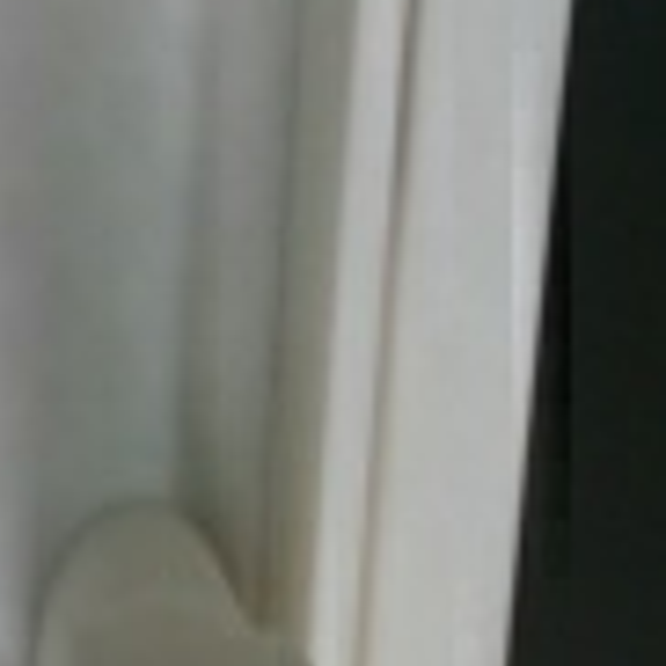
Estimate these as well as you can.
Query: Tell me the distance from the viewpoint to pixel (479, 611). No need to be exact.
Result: 0.16 m.
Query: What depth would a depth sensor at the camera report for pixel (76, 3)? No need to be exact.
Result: 0.17 m.
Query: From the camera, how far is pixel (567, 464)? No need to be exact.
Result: 0.20 m.
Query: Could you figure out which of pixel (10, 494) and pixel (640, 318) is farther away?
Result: Pixel (640, 318).
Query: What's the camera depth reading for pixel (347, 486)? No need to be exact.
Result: 0.16 m.
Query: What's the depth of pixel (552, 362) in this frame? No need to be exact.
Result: 0.20 m.
